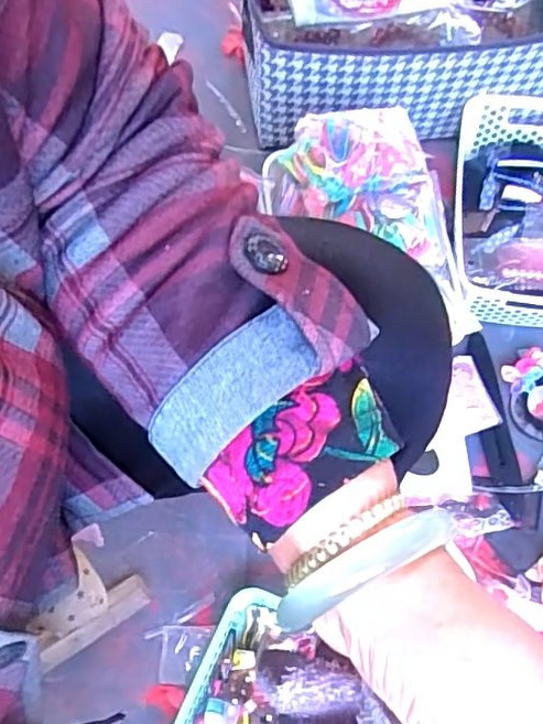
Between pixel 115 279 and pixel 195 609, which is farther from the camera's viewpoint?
pixel 195 609

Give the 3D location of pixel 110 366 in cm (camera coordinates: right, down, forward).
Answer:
(-6.3, 0.3, 26.2)

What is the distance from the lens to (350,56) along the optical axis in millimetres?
750

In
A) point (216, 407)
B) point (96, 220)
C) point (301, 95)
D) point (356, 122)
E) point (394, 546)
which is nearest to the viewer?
point (394, 546)

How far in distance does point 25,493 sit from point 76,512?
0.161m

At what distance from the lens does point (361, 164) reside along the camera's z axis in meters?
0.679

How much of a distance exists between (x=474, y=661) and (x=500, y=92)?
2.638 feet

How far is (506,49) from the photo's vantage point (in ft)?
2.465

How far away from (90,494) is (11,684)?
135 millimetres

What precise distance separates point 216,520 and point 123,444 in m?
0.394

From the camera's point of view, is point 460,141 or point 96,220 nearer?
point 96,220

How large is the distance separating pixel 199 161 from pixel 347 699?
21.6cm

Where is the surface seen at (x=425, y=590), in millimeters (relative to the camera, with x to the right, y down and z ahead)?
(50, 74, 199)

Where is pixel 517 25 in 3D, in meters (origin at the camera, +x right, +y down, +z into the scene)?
(0.320, -0.431, 0.848)

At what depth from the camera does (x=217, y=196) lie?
0.262 meters

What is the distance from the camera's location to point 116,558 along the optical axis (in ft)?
2.382

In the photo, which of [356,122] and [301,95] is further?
[301,95]

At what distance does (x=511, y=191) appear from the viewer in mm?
823

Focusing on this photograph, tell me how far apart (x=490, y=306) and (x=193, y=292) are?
59.2 cm

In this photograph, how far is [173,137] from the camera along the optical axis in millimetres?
267

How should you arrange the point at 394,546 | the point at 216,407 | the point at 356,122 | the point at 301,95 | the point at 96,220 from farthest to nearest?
the point at 301,95, the point at 356,122, the point at 96,220, the point at 216,407, the point at 394,546

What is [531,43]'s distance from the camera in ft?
2.436

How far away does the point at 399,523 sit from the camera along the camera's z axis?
8.39 inches
